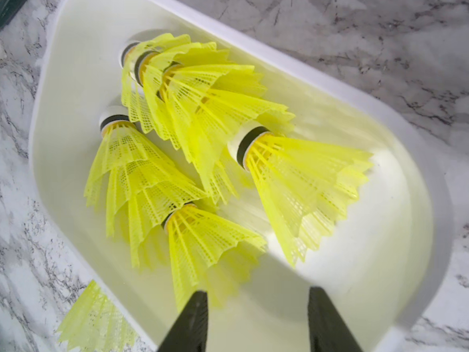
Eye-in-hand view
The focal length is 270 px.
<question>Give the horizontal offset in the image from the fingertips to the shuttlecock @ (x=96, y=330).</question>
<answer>Left: 13.4 centimetres</answer>
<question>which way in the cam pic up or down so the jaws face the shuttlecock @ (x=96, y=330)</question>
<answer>Down</answer>
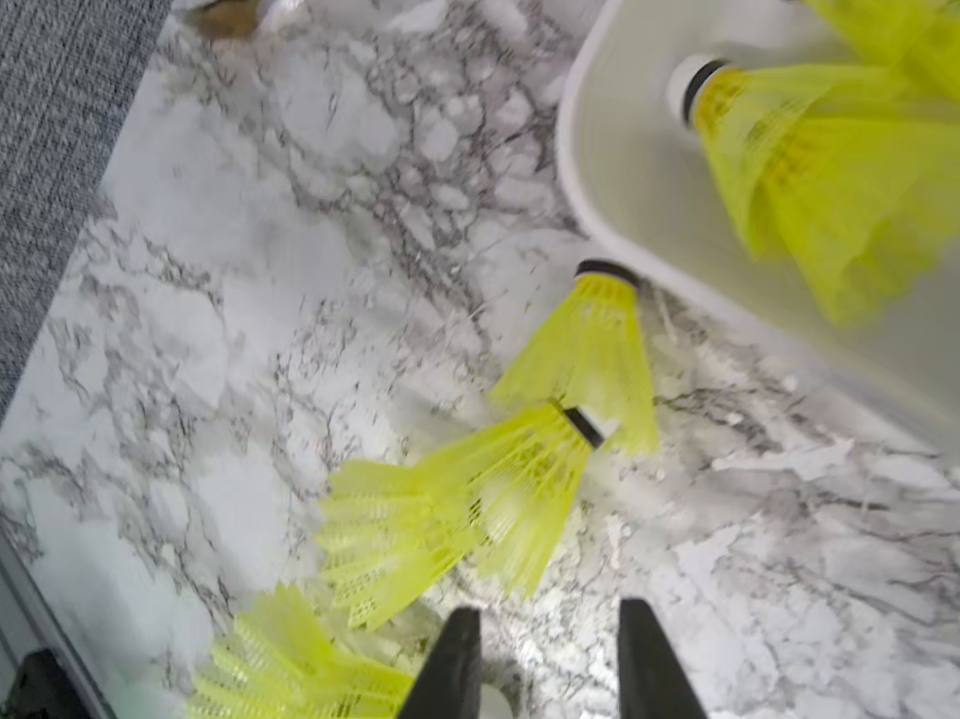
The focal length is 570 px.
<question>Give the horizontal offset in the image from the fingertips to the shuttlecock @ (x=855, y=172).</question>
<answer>Right: 8.9 centimetres</answer>
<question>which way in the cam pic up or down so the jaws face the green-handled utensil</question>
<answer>Up</answer>
